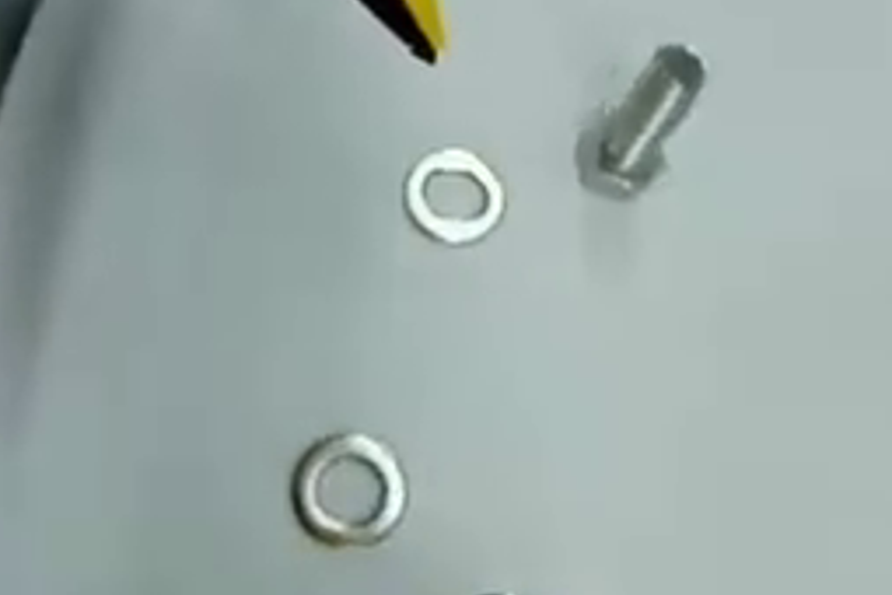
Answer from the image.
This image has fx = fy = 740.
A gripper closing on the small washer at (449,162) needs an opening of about 3.3 cm.
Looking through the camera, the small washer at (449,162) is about 26.4 cm away.
